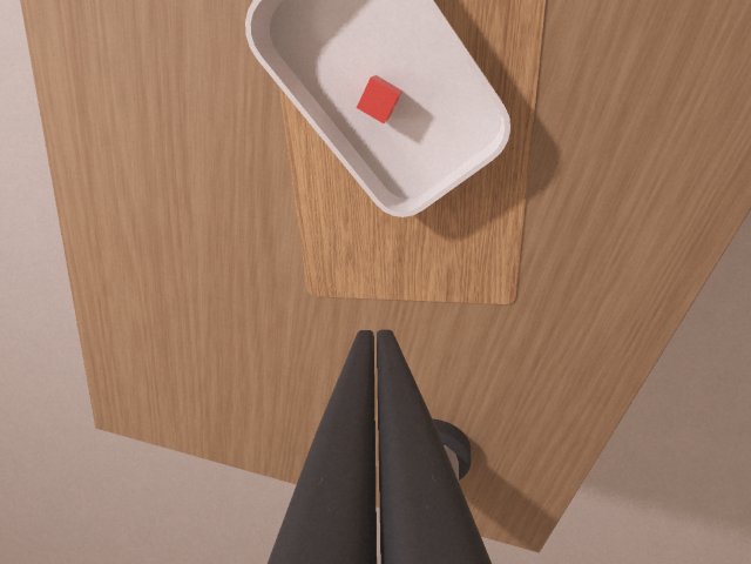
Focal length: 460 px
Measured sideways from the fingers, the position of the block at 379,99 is 6 millimeters to the right.
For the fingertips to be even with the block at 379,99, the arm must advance 264 millimeters.
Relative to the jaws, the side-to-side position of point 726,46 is 251 millimeters to the right.
